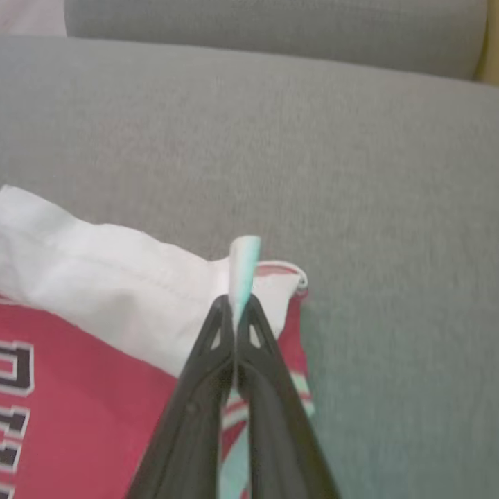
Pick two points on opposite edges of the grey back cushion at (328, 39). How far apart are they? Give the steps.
Physical span ~ 47.2 cm
Opposite edges: (114, 39), (483, 39)
Span in the image = 483 - 114 = 369 px
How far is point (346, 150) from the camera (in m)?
0.232
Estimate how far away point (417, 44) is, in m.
0.395
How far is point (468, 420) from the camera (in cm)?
16.3
